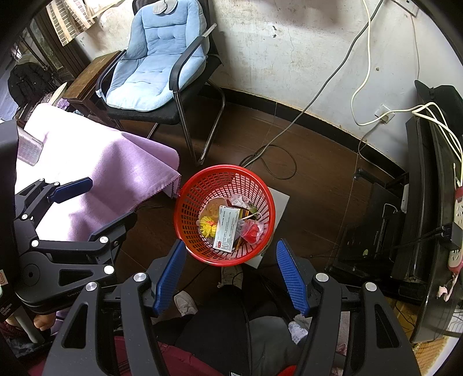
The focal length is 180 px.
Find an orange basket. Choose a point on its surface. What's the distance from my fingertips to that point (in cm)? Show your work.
Where the fingertips would meet: at (233, 247), depth ≈ 12.9 cm
Orange basket: at (222, 180), depth ≈ 42.9 cm
Forward = object depth − fingertip depth = 42.9 − 12.9 = 30.0 cm
Right of the fingertips ≈ -2.3 cm
Down from the fingertips ≈ -7.8 cm
Total distance = √(forward² + right² + down²) = √(30.0² + (-2.3)² + (-7.8)²) = 31.1 cm
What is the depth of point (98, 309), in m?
0.05
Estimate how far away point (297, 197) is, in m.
0.91
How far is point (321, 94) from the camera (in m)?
0.71
